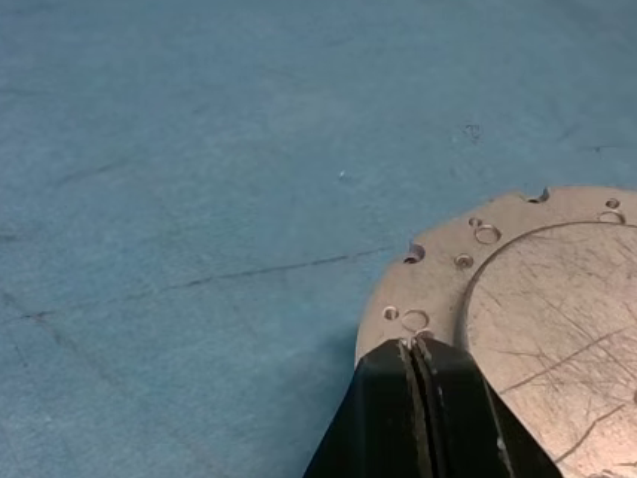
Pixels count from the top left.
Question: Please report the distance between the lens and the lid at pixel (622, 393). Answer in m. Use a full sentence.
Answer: Along the camera's viewing axis, the lid at pixel (622, 393) is 0.09 m out.

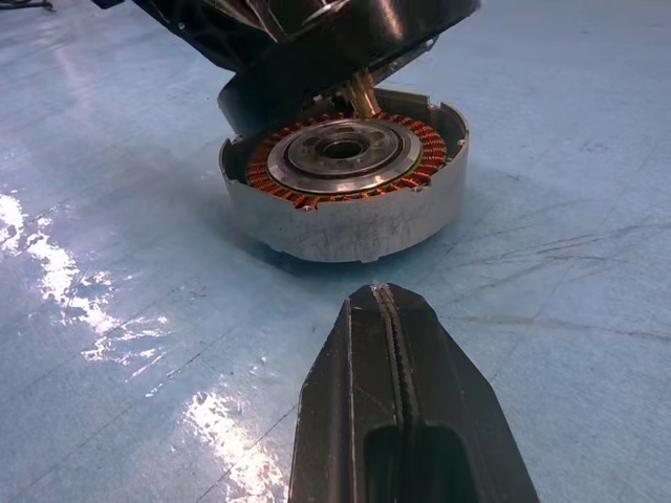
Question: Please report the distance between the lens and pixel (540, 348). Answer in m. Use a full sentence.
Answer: Along the camera's viewing axis, pixel (540, 348) is 0.13 m out.

